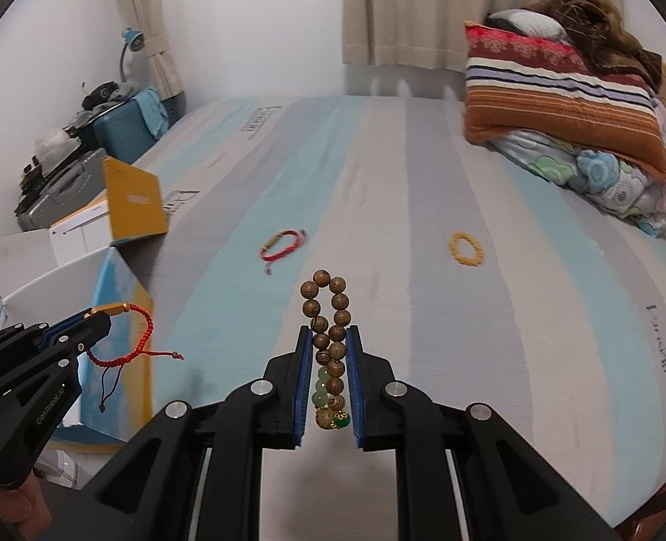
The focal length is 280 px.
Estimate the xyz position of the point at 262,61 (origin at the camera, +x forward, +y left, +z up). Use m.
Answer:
(0.916, 0.306, 0.901)

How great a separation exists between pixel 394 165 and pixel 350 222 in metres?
0.248

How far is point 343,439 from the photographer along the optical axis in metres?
0.231

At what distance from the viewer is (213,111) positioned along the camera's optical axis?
3.209 feet

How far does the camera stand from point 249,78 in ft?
3.219

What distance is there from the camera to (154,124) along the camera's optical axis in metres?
0.930

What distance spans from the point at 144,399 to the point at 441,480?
13.07 inches

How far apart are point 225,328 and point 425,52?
1050mm

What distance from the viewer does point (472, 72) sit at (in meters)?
0.579

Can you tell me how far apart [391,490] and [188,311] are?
0.328 meters

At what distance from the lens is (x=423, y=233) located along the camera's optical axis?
1.418 feet

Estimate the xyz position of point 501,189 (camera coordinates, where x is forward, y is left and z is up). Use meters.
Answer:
(0.533, -0.389, 0.185)

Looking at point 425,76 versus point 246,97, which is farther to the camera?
point 246,97

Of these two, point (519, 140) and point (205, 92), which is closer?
point (519, 140)

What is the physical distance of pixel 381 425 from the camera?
0.065 meters

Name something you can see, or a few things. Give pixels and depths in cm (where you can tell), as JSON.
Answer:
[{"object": "striped pillow", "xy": [562, 101]}, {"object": "striped bed sheet", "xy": [414, 200], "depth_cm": 50.4}, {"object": "brown wooden bead bracelet", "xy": [330, 334]}]

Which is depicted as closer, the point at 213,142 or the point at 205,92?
the point at 213,142

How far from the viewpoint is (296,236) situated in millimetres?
440
